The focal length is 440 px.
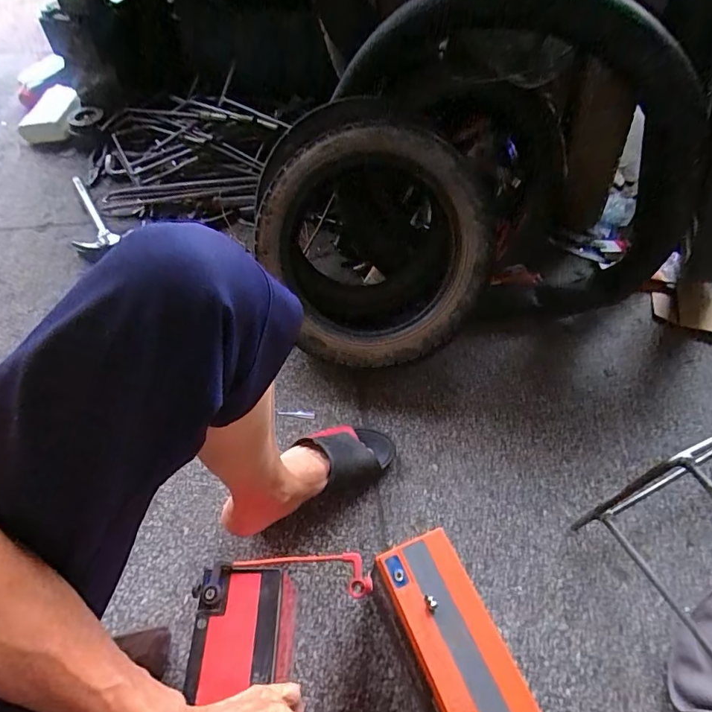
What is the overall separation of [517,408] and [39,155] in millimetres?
1493

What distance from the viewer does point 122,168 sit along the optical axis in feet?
3.784

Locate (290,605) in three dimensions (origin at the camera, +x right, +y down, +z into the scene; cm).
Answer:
(-8.4, 31.9, 55.7)

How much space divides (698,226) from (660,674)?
0.649 m

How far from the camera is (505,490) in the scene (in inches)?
25.90

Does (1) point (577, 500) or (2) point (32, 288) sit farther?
(2) point (32, 288)

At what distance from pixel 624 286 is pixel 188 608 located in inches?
33.59

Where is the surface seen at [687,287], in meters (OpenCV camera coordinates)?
(0.628, -0.128, 0.854)

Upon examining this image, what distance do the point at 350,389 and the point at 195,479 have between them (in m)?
0.278

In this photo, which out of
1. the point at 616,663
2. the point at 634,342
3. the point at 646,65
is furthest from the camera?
the point at 634,342

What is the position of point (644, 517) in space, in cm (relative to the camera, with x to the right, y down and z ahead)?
(41.9, 23.6, 64.6)

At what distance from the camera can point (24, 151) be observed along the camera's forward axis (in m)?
1.326

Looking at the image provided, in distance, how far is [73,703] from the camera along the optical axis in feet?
0.847

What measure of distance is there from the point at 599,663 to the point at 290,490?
433 millimetres

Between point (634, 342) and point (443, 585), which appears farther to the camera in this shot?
point (634, 342)

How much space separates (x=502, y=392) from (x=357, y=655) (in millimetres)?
444

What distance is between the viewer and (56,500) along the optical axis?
285 millimetres

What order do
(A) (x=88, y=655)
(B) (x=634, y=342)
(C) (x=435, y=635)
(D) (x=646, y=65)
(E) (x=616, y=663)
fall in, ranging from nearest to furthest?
(A) (x=88, y=655) → (C) (x=435, y=635) → (E) (x=616, y=663) → (D) (x=646, y=65) → (B) (x=634, y=342)

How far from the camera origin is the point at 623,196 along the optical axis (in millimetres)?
1140

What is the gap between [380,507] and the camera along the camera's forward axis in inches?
25.13

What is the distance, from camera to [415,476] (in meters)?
0.662

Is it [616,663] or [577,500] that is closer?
[616,663]

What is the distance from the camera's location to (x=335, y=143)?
0.725 m
